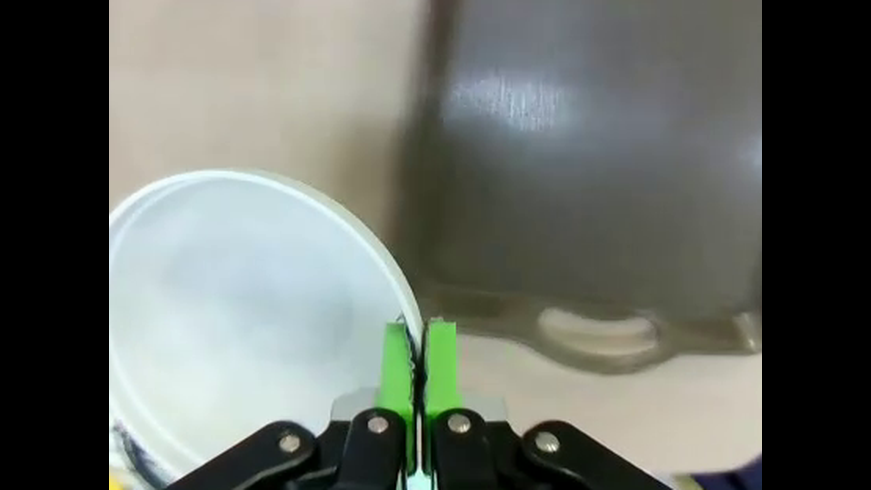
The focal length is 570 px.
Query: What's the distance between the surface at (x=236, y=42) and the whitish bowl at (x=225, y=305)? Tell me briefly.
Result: 20 centimeters or so.
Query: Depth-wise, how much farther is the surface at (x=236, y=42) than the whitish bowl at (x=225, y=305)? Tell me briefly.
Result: 13 centimeters farther.
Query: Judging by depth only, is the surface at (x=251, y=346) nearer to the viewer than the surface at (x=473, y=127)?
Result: yep
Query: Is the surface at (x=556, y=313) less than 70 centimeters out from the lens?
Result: yep
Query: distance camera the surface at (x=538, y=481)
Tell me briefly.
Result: 10 centimeters.
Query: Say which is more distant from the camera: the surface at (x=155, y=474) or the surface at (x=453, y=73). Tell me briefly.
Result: That's the surface at (x=155, y=474).
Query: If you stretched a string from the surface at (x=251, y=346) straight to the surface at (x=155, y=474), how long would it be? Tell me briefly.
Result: Close to 52 centimeters.
